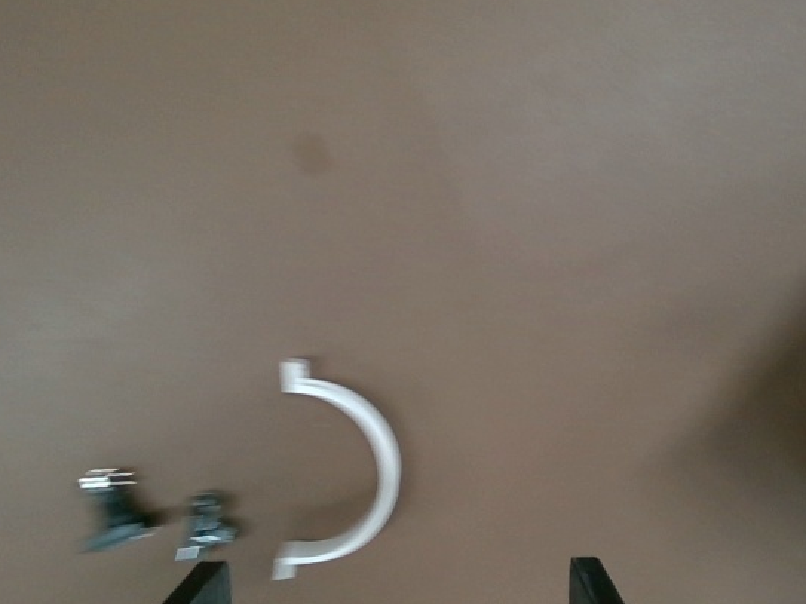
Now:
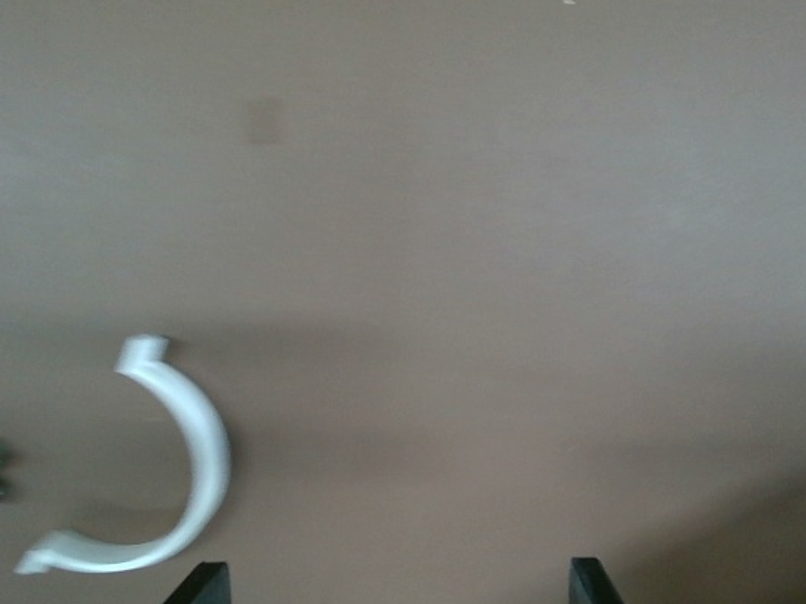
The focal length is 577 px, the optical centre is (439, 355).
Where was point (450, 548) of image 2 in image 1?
[598, 430]
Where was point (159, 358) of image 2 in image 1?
[309, 375]
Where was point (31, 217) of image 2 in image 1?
[172, 308]
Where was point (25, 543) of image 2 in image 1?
[271, 557]
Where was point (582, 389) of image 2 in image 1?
[651, 252]
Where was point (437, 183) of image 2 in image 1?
[463, 139]
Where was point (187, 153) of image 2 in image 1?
[265, 206]
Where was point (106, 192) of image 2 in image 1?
[217, 263]
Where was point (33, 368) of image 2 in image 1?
[219, 424]
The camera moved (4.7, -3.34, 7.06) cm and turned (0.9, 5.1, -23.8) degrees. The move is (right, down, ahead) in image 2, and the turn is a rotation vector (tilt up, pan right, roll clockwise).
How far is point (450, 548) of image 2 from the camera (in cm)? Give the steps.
Match in image 1: (598, 430)
Lens distortion: small
With the camera's turn undone = (598, 430) rotated by (-0.9, -5.1, 23.8) degrees = (501, 484)
Disparity in y = 484 - 548 = -64 px
Pixels from centre = 484 - 355 = 129 px
Depth = (focal length * move down - pixels from centre * move ahead) / disparity = (577 * (-3.34) - 129 * 7.06) / (-64) = (-1927.18 - 910.74) / (-64) = -2837.92 / (-64) = 44.3 cm
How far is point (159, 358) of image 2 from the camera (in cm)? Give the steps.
Match in image 1: (309, 375)
Lens distortion: small
With the camera's turn undone = (309, 375) rotated by (-0.9, -5.1, 23.8) degrees = (256, 318)
Disparity in x = 256 - 159 = 97 px
Pixels from centre = 256 - 439 = -183 px
Depth = (focal length * move right - pixels from centre * move ahead) / disparity = (577 * 4.7 - (-183) * 7.06) / 97 = (2711.9 - (-1291.98)) / 97 = 4003.88 / 97 = 41.3 cm
